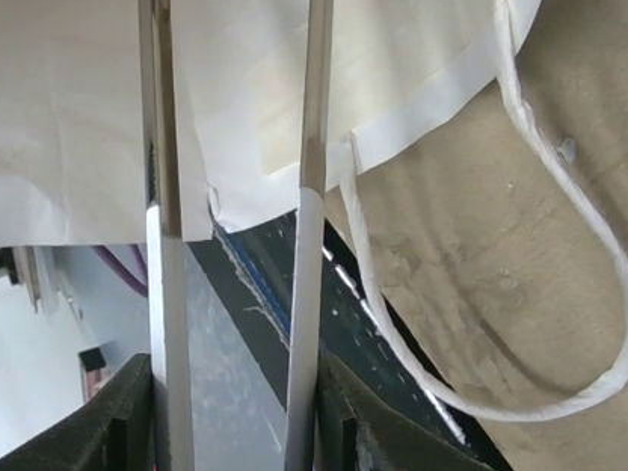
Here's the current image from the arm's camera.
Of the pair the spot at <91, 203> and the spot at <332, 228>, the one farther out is the spot at <332, 228>.
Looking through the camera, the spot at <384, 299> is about 250mm away.
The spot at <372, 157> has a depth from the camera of 215mm.
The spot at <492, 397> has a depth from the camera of 215mm.
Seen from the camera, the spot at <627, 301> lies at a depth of 165mm.
